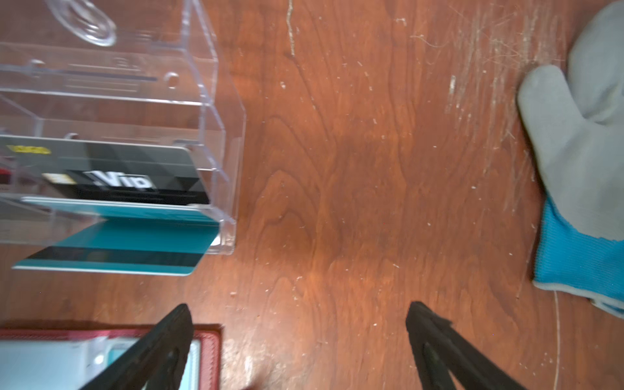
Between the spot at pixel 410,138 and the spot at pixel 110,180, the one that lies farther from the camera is the spot at pixel 410,138.
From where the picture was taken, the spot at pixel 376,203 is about 17.3 centimeters away.
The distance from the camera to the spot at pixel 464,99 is 18.5 centimeters.
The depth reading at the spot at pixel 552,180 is 17.2 centimeters.
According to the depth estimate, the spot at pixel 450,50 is 18.9 centimeters from the camera.
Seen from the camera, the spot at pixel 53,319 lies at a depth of 15.4 centimeters.
